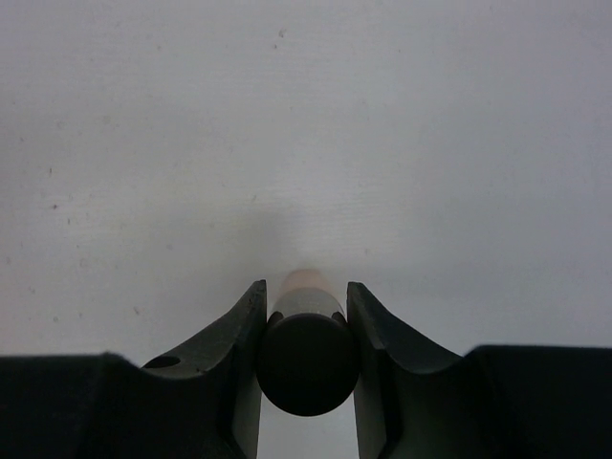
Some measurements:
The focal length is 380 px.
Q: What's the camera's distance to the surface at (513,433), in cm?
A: 3.5 centimeters
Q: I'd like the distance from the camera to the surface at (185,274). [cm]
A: 21.5 centimeters
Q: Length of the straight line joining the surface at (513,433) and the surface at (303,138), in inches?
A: 8.0 inches
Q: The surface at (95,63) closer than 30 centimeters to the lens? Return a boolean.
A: true
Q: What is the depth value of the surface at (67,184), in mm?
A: 207 millimeters
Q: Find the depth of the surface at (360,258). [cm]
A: 22.7 centimeters
